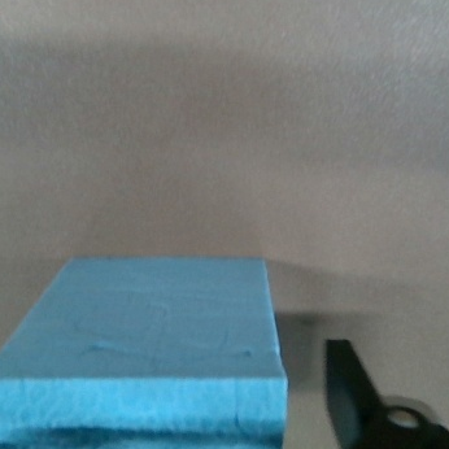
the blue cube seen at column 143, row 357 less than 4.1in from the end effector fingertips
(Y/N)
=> Y
